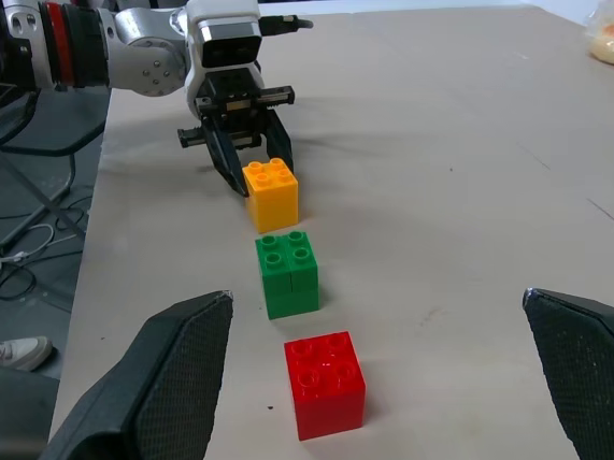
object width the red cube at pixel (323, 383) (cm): 3.0
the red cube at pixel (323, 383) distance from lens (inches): 7.0
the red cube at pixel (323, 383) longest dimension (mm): 45
